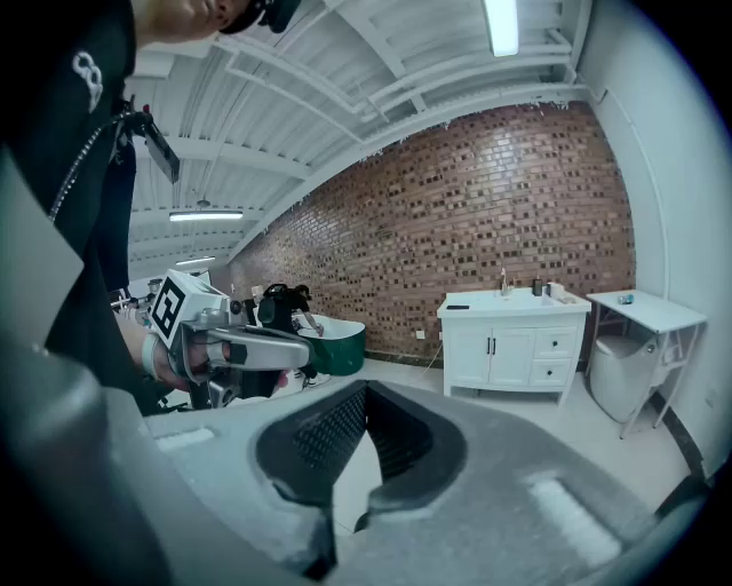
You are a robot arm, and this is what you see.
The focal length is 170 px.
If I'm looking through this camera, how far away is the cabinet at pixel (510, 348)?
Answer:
Roughly 924 mm.
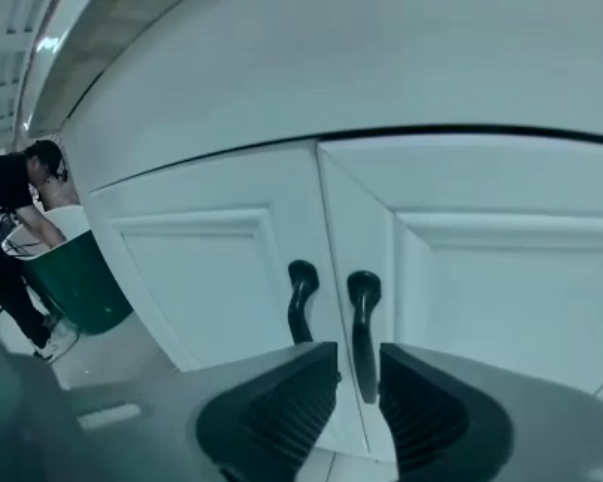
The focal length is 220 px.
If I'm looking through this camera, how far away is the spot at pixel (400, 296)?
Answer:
Roughly 111 mm.
